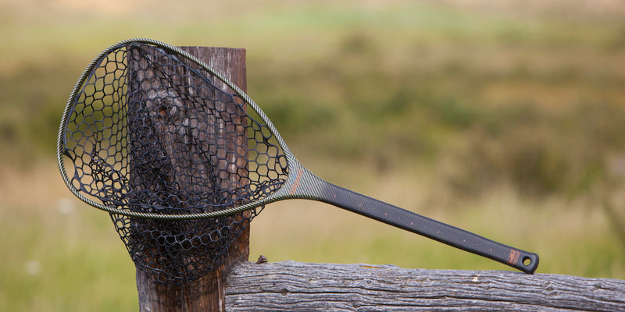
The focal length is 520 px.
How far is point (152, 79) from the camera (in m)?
0.932
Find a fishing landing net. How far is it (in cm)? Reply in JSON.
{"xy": [167, 157], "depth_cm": 92.8}
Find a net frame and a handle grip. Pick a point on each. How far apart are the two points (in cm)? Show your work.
Net frame: at (173, 216), depth ≈ 85.7 cm
Handle grip: at (426, 226), depth ≈ 89.1 cm
Offset in the image plane ≈ 42.5 cm
Depth offset = 89.1 − 85.7 = 3.4 cm
Straight-line distance = √(offset in the image plane² + depth offset²) = √(42.5² + 3.4²) = 42.6 cm
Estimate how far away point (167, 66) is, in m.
0.938
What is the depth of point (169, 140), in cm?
94.5
